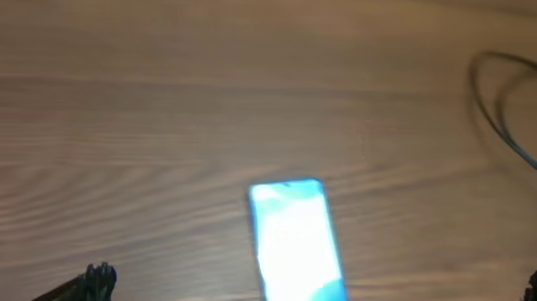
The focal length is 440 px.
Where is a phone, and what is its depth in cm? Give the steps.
Pixel: (303, 284)
Edges: (260, 274), (340, 259)
Span in the image = sqrt((340 - 260)**2 + (274 - 259)**2) = 81 px
Actual span ~ 7.6 cm
Distance from the camera = focal length * actual span / span in the image = 440 * 7.6 / 81 = 41.3 cm
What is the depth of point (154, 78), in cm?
43.5
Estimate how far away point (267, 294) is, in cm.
38.2
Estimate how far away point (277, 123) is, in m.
0.462
